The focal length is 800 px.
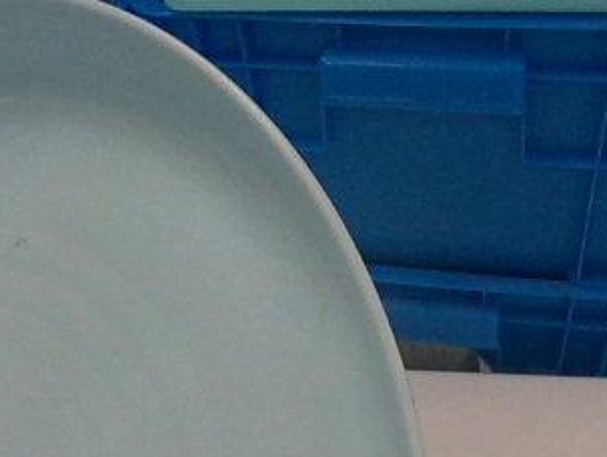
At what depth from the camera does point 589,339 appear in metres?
0.488

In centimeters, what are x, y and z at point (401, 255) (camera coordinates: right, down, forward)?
(6.0, 1.7, 49.2)

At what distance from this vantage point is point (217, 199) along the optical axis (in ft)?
0.395

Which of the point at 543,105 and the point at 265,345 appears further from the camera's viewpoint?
the point at 543,105

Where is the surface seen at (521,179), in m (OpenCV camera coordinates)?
(0.119, -0.026, 0.441)

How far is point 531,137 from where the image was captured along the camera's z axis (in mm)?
424

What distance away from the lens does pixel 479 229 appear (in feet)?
1.530

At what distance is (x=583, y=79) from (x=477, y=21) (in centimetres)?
6.0

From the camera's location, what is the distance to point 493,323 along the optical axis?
48.2 cm

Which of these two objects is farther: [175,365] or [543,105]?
[543,105]

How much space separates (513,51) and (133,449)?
1.078 ft

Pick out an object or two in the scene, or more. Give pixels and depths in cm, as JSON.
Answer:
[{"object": "tray", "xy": [31, 441], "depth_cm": 12.7}]

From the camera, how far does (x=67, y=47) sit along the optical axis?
0.415ft

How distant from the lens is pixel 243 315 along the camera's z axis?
11.6cm

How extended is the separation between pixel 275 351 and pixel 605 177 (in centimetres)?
36.1

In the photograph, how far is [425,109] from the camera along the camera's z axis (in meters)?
0.415

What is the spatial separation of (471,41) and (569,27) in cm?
4.6

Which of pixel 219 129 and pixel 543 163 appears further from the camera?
pixel 543 163
